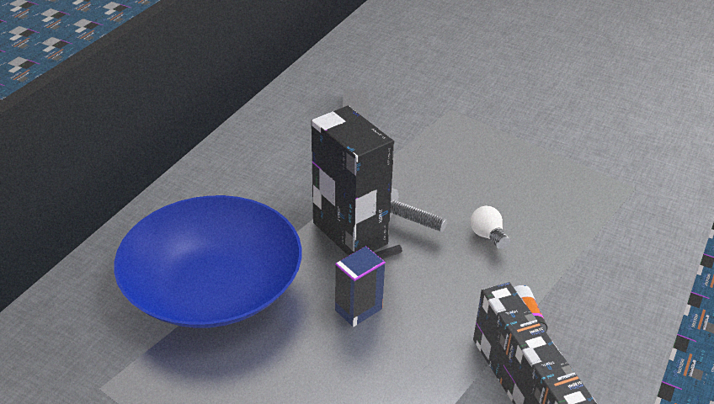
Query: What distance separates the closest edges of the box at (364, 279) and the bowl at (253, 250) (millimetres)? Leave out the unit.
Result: 39
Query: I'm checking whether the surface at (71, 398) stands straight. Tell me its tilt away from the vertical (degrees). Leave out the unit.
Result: 90
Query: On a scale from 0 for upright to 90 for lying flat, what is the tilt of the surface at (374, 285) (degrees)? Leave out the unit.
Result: 0
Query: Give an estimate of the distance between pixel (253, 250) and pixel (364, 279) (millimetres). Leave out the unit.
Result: 157
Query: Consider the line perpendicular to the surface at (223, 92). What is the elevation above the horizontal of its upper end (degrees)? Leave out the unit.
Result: 0
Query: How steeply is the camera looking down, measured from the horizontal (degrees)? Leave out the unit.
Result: 40
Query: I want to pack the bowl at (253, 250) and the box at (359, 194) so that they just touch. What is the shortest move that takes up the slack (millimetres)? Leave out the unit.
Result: 46
